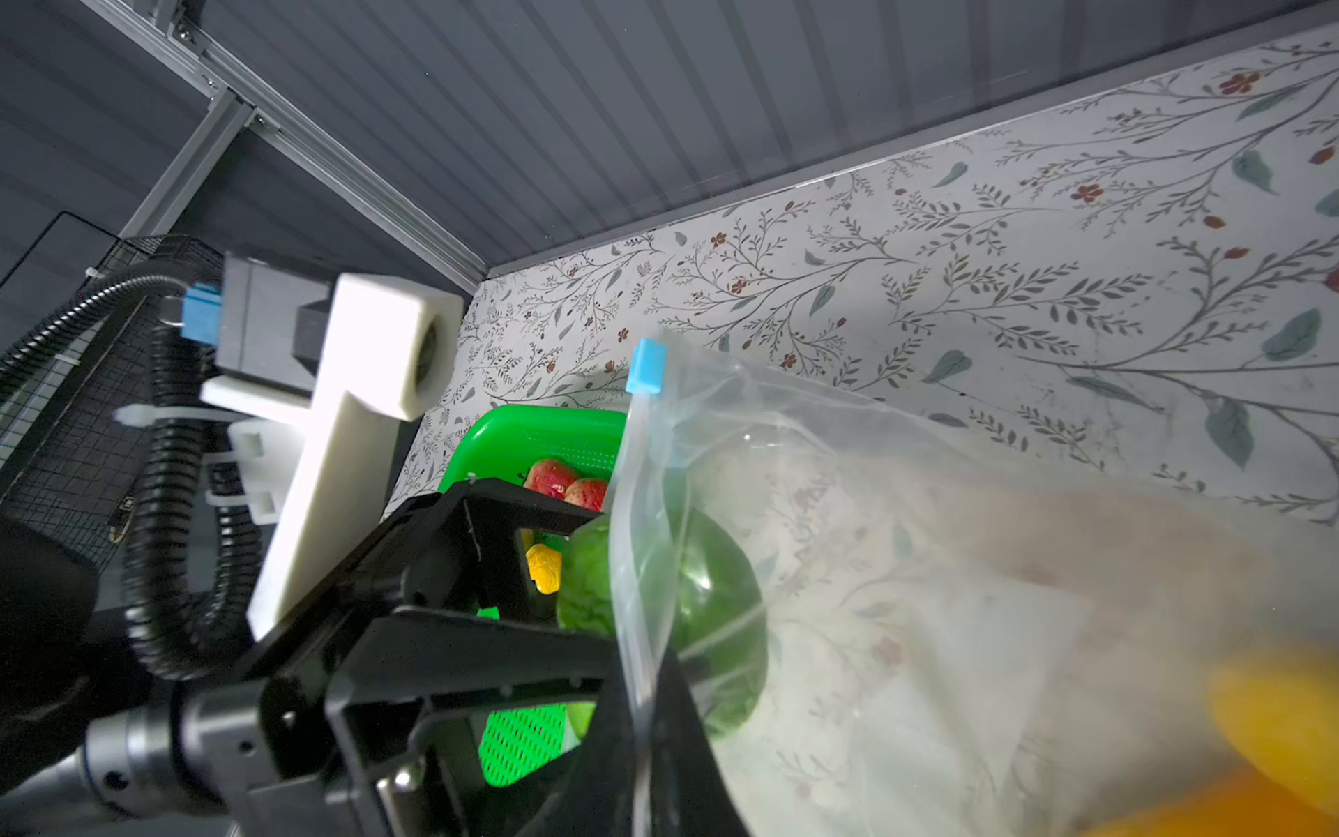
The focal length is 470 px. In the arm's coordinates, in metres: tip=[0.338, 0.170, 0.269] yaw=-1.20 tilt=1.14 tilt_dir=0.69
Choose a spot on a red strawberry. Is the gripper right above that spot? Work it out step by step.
Red strawberry: at (551, 475)
Spot straight below the gripper: (744, 692)
Gap right in the picture ~ -0.245 m
Gap up in the picture ~ 0.190 m
Picture right, in the arm's axes = (cos(yaw), sin(yaw)) = (cos(-1.20), sin(-1.20)) = (0.362, -0.932)
Picture up, in the arm's axes = (-sin(yaw), cos(yaw)) = (0.932, 0.362)
Move = gap right * picture right + gap up * picture up = -0.245 * (0.362, -0.932) + 0.190 * (0.932, 0.362) = (0.088, 0.297) m
Target = tip + move = (0.338, 0.170) + (0.088, 0.297) = (0.426, 0.467) m
Distance to move = sqrt(0.088**2 + 0.297**2) = 0.310 m
Lined up (within 0.02 m)? 0.310 >= 0.02, so no
